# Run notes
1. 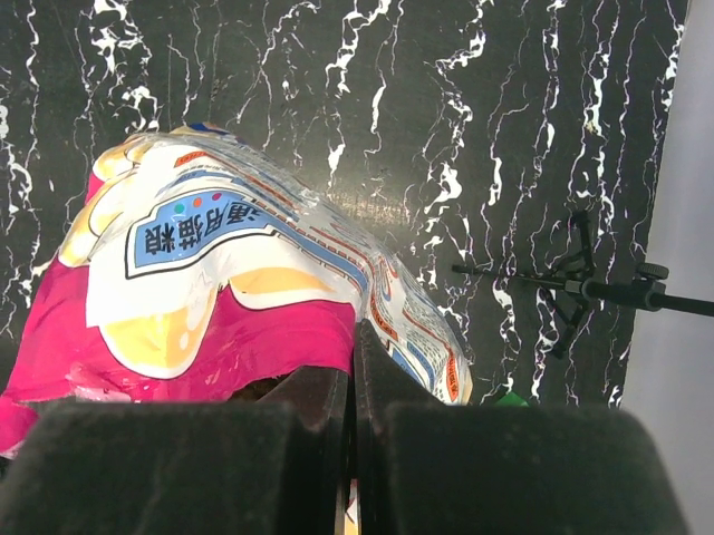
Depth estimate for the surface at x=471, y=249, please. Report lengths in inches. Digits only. 19
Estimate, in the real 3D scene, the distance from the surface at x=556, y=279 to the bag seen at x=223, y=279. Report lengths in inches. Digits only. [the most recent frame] 15
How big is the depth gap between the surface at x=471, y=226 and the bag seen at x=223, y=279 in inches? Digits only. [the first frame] 13
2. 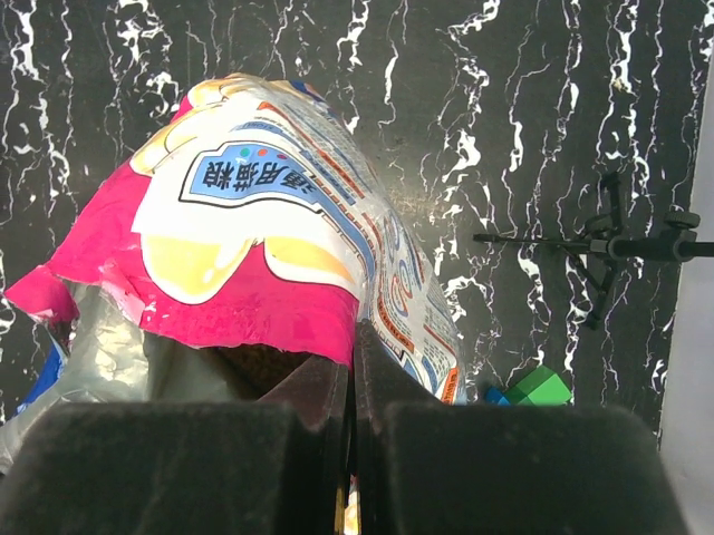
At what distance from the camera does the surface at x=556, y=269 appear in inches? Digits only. 19
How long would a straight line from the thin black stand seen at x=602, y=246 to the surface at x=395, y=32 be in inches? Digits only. 11
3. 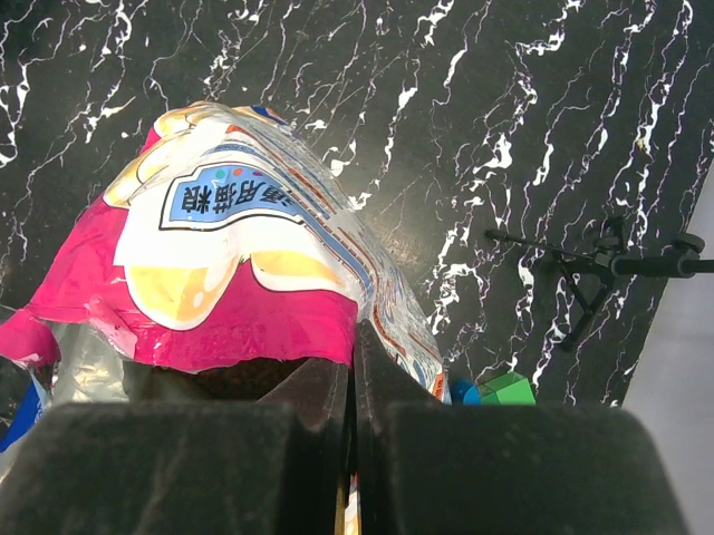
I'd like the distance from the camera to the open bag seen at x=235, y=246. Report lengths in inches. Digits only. 6
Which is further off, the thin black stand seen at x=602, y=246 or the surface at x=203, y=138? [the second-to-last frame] thin black stand seen at x=602, y=246
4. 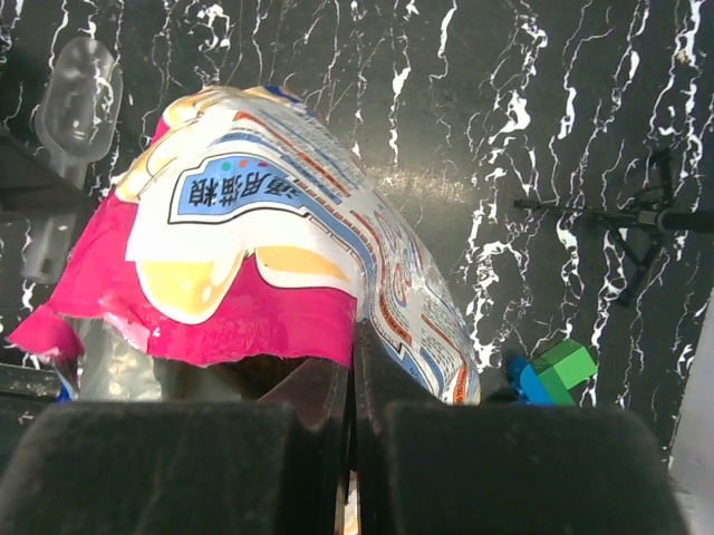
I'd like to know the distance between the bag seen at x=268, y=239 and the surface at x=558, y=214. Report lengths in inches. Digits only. 16
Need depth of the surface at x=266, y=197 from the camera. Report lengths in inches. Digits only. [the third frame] 6
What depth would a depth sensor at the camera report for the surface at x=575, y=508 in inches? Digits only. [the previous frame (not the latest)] 1
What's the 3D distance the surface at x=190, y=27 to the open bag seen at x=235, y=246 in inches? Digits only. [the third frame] 15
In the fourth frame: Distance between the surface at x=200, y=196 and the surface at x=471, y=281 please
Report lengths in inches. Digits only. 14
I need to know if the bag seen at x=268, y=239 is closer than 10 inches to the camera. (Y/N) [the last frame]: Y
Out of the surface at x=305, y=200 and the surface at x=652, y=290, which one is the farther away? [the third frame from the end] surface at x=652, y=290
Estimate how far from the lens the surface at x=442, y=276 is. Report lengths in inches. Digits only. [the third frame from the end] 18
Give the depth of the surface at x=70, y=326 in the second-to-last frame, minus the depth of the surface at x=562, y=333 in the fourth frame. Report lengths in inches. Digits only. -12
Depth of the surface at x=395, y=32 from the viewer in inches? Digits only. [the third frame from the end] 17
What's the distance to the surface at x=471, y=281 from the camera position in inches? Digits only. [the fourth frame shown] 18
